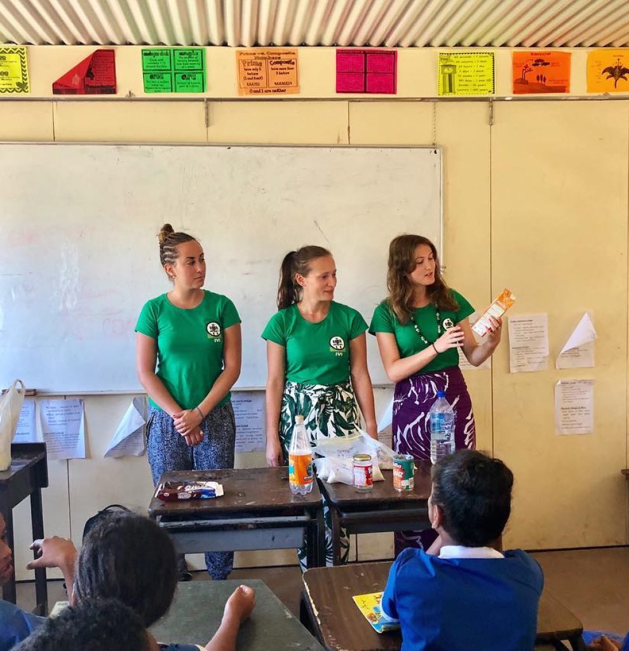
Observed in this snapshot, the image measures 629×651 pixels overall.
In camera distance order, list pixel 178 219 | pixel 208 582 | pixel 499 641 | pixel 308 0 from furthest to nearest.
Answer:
pixel 178 219
pixel 308 0
pixel 208 582
pixel 499 641

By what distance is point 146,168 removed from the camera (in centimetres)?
304

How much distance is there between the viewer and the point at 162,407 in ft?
8.37

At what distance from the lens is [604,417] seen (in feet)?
11.2

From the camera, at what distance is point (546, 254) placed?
10.9 feet

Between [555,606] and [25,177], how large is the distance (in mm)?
2928

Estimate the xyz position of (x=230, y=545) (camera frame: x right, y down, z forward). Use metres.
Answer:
(-0.27, 0.70, 1.90)

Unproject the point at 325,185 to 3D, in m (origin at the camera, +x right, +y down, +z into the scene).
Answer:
(0.06, -0.73, 3.14)

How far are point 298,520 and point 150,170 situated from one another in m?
1.98

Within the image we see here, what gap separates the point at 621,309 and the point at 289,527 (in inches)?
97.1

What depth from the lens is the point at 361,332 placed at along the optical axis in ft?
8.71

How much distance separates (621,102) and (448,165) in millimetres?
1047

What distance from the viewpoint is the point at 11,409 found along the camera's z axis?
8.40 feet

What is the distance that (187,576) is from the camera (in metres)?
3.01

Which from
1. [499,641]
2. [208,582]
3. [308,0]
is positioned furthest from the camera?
[308,0]

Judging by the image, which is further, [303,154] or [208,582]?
[303,154]

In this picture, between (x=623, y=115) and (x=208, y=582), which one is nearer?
(x=208, y=582)

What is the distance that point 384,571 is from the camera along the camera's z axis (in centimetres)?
153

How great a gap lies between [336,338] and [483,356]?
647 millimetres

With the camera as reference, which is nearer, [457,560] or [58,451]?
[457,560]

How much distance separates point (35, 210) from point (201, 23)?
123cm

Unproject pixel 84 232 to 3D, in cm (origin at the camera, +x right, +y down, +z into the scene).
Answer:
(-117, -47, 304)

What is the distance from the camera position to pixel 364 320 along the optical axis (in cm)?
293
